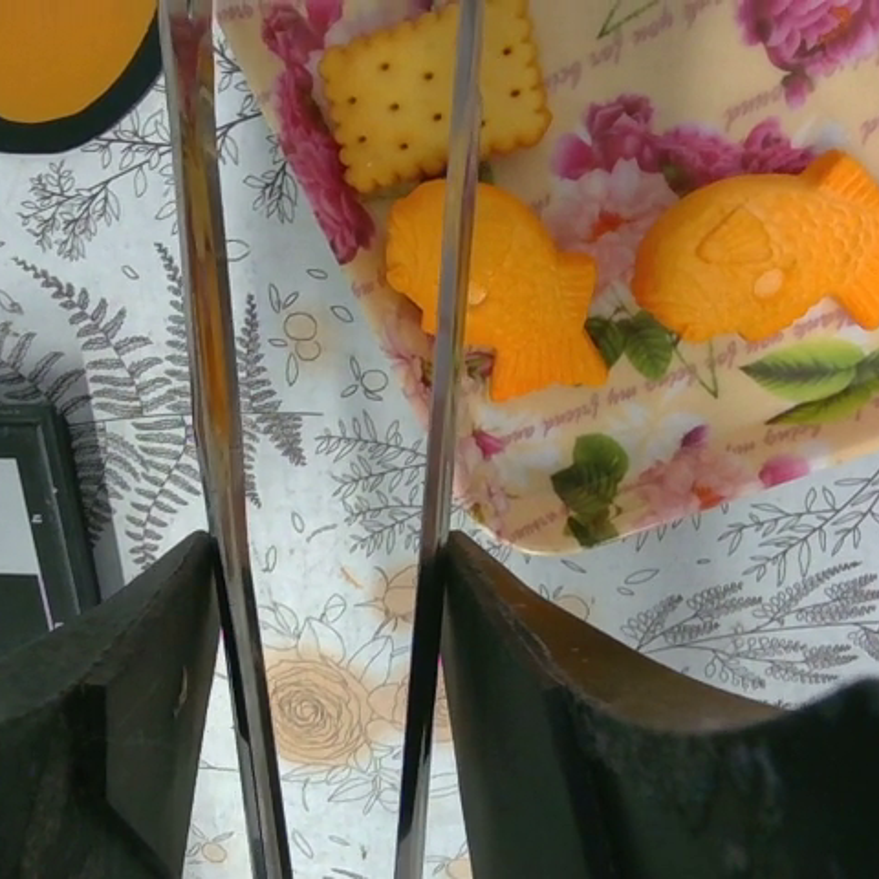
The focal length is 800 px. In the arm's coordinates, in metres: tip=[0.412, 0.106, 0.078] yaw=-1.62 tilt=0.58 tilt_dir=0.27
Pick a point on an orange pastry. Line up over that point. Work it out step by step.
Orange pastry: at (768, 242)
Going straight down, the gripper lands at: (383, 431)
Gap right in the image ~ 0.082 m
Gap up in the image ~ 0.053 m
Image right, in the arm's axes = (cos(yaw), sin(yaw)) = (cos(-1.62), sin(-1.62)) = (-0.049, -0.999)
Image up, in the arm's axes = (-sin(yaw), cos(yaw)) = (0.999, -0.049)
Move = gap right * image right + gap up * image up = 0.082 * (-0.049, -0.999) + 0.053 * (0.999, -0.049) = (0.049, -0.085) m
Goal = tip + move = (0.412, 0.106) + (0.049, -0.085) = (0.461, 0.021) m
Distance to move = sqrt(0.049**2 + (-0.085)**2) = 0.098 m
Lined up before moving (within 0.02 m)? 0.098 >= 0.02, so no
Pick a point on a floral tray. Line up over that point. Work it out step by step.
Floral tray: at (709, 90)
Going straight down, the gripper lands at: (383, 431)
Gap right in the image ~ 0.071 m
Gap up in the image ~ 0.084 m
Image right, in the arm's axes = (cos(yaw), sin(yaw)) = (cos(-1.62), sin(-1.62)) = (-0.049, -0.999)
Image up, in the arm's axes = (-sin(yaw), cos(yaw)) = (0.999, -0.049)
Move = gap right * image right + gap up * image up = 0.071 * (-0.049, -0.999) + 0.084 * (0.999, -0.049) = (0.080, -0.075) m
Goal = tip + move = (0.412, 0.106) + (0.080, -0.075) = (0.492, 0.031) m
Distance to move = sqrt(0.080**2 + (-0.075)**2) = 0.110 m
Lined up before moving (within 0.02 m)? 0.110 >= 0.02, so no
